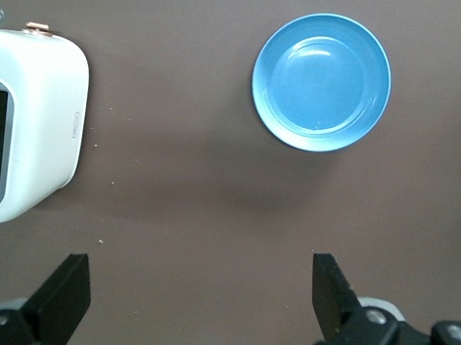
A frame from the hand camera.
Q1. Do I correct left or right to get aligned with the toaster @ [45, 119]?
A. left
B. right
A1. A

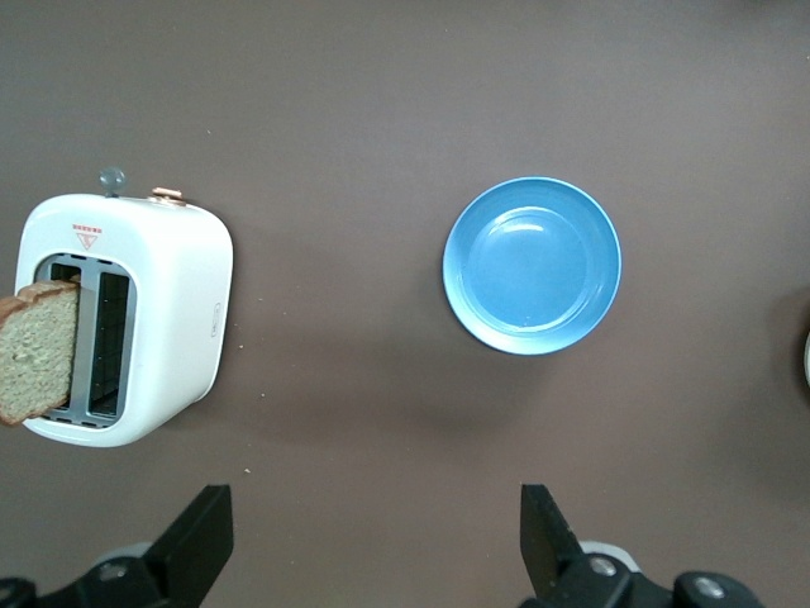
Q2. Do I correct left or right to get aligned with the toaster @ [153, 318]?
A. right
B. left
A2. B

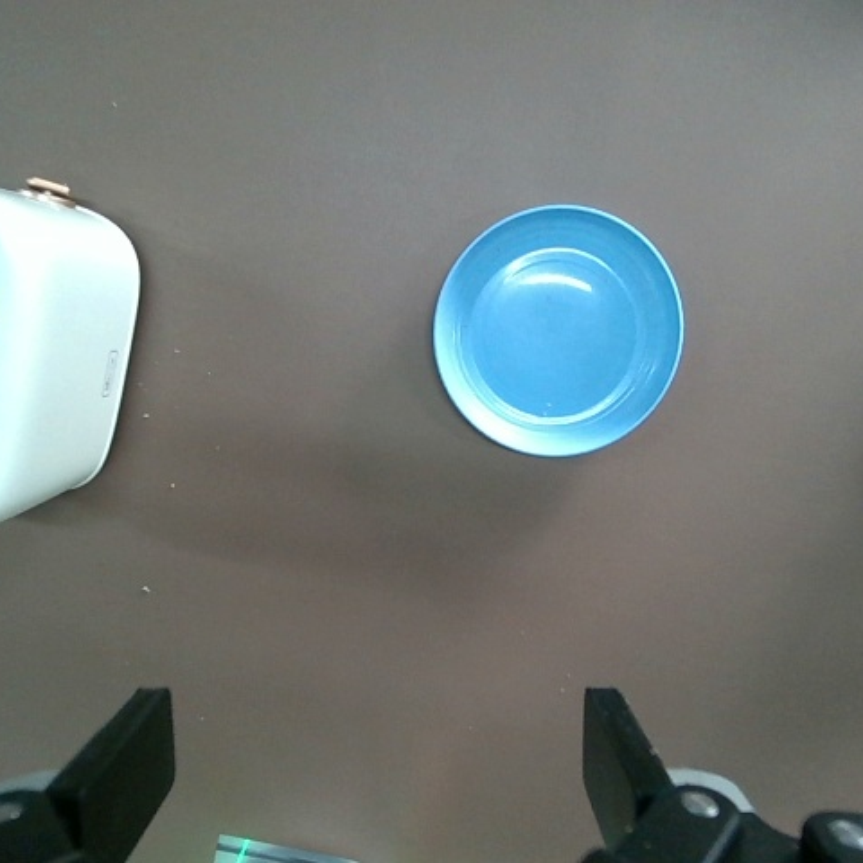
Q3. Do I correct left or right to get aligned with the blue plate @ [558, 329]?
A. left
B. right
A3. B

